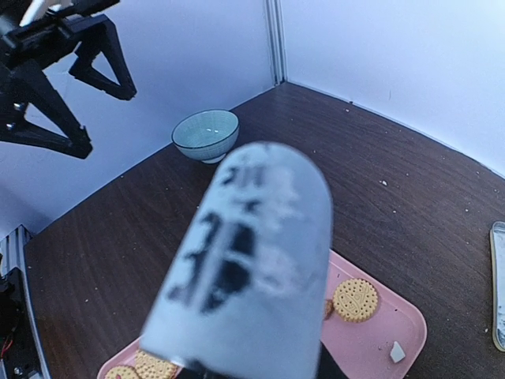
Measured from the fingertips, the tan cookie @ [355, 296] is 19.2 centimeters away.
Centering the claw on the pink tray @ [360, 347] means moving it 10.0 centimeters right and 14.3 centimeters down.
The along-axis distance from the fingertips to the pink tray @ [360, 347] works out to 7.4 centimeters.
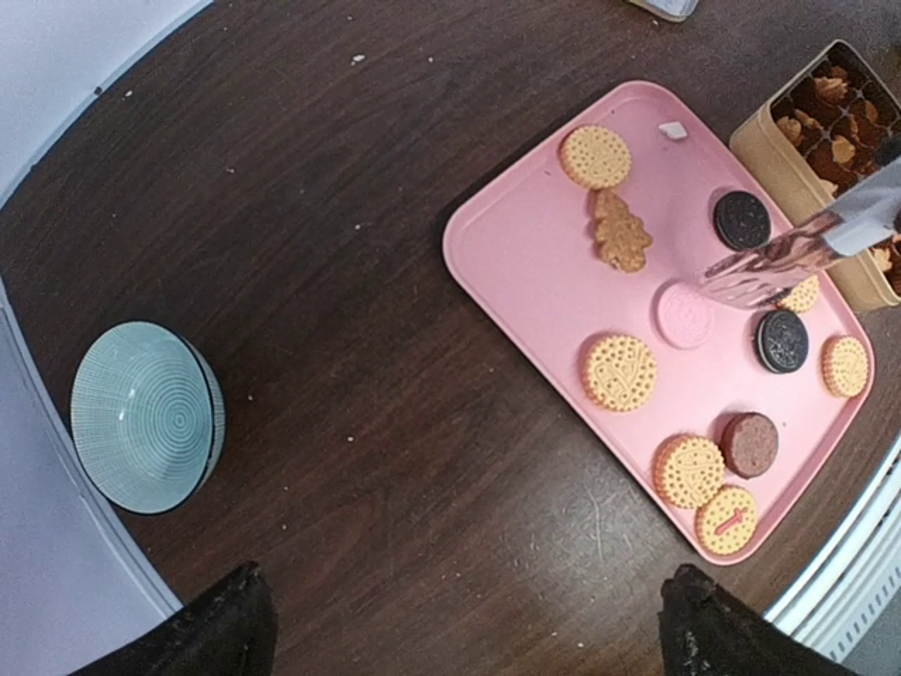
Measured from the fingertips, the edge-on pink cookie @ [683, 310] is 25.7 centimeters away.
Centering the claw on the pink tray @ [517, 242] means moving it 3.0 centimeters right and 2.9 centimeters up.
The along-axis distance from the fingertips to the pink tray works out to 23.2 centimeters.
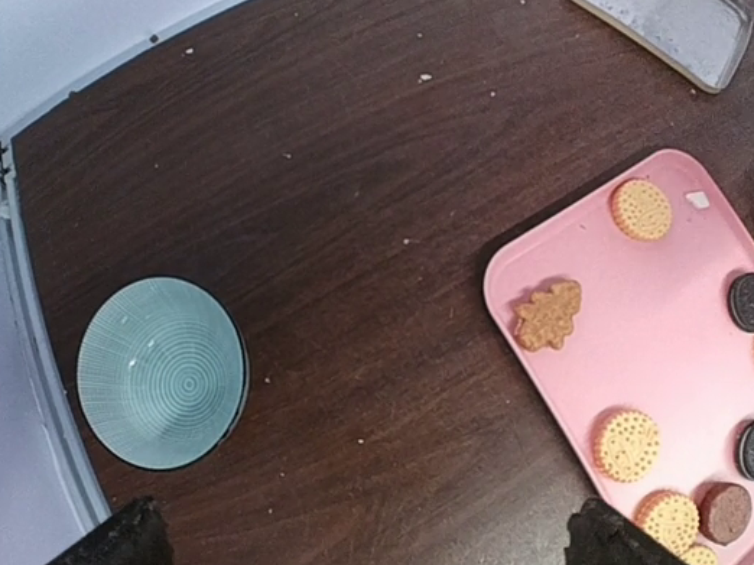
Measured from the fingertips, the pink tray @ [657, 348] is 28.4 centimeters away.
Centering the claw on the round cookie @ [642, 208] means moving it 19.7 centimeters right and 0.6 centimeters up.
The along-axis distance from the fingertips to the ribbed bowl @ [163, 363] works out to 18.0 centimeters.
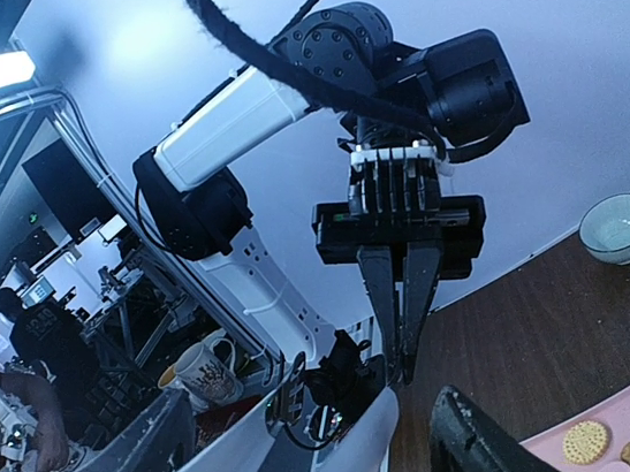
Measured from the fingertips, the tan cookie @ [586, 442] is 36.6 centimeters away.
